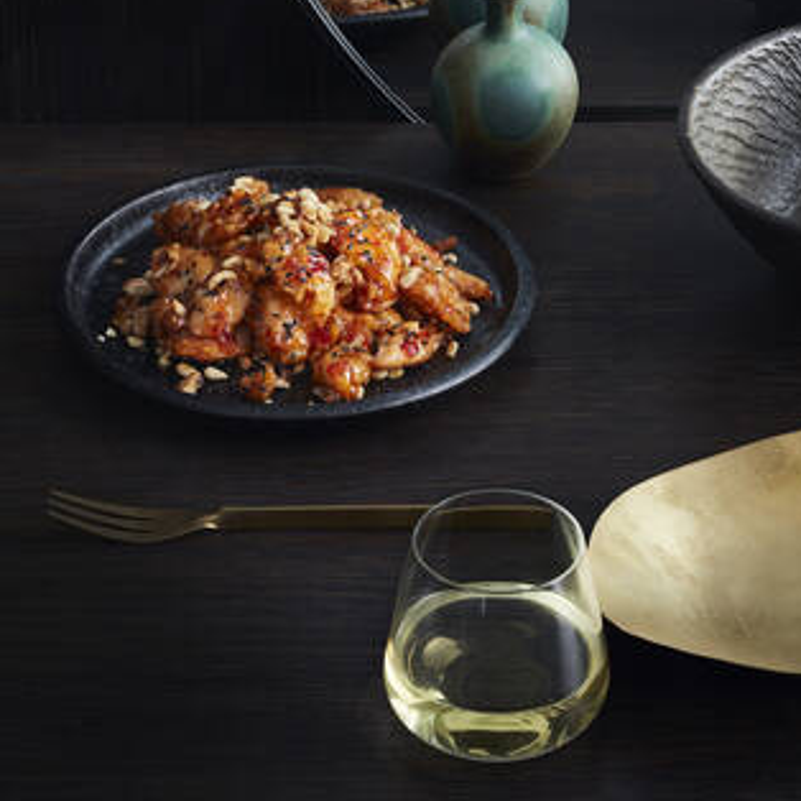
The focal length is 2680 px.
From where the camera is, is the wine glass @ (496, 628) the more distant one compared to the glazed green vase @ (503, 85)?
nope

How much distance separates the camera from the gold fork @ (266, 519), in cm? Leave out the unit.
111.3

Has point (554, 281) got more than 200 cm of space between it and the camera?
nope

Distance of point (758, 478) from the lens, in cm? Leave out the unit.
112.2

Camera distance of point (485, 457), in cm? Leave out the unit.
115.3

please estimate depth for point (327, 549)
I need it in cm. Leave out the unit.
110.1

